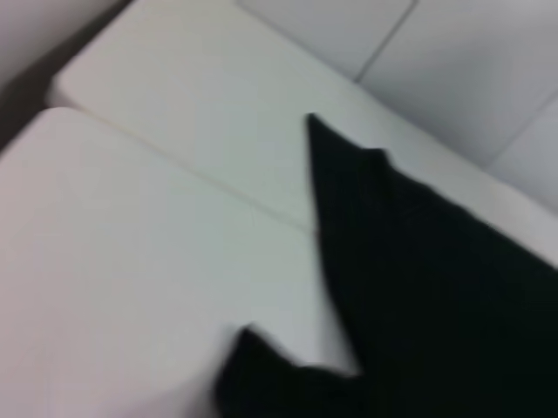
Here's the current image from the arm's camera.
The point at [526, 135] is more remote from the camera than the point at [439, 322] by 0.592 m.
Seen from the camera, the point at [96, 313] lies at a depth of 0.265 m.
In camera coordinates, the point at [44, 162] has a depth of 0.328 m.
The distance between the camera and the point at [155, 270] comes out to 0.311 m.
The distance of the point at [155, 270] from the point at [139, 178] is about 0.087 m.
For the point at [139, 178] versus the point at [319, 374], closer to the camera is the point at [319, 374].
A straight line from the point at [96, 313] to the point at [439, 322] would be 0.302 m long.
